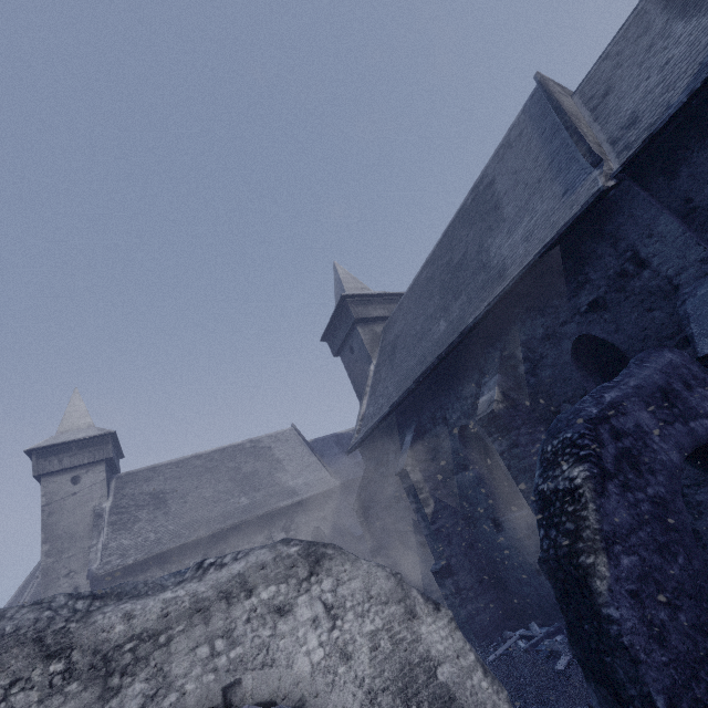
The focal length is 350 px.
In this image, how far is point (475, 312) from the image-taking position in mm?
9352

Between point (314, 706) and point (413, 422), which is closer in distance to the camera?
point (314, 706)

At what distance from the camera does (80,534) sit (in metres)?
19.5

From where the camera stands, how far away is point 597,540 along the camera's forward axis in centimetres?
355

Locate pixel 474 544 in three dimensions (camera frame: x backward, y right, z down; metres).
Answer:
(-10.62, 3.60, 5.72)

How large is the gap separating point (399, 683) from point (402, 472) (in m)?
8.30

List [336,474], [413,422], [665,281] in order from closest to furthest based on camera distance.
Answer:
1. [665,281]
2. [413,422]
3. [336,474]

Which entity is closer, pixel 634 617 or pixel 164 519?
pixel 634 617

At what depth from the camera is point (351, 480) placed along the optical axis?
79.5 feet

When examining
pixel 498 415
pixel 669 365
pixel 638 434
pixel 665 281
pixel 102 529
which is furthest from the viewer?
pixel 102 529

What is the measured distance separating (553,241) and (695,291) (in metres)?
2.42

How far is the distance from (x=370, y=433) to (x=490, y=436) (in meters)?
6.58

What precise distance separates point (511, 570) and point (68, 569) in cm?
2182

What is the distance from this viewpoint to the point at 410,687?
3369 mm

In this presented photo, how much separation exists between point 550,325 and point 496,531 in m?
6.03

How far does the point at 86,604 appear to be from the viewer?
132 inches

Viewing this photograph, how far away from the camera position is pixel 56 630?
3.03 meters

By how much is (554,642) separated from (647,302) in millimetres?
7428

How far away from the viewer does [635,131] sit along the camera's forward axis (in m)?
6.49

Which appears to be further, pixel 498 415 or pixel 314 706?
pixel 498 415

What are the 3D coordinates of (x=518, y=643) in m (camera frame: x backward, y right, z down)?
(-8.58, 3.98, 7.01)

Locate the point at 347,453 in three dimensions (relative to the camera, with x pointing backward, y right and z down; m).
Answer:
(-15.87, -0.27, 4.44)

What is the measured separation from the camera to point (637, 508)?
12.7ft
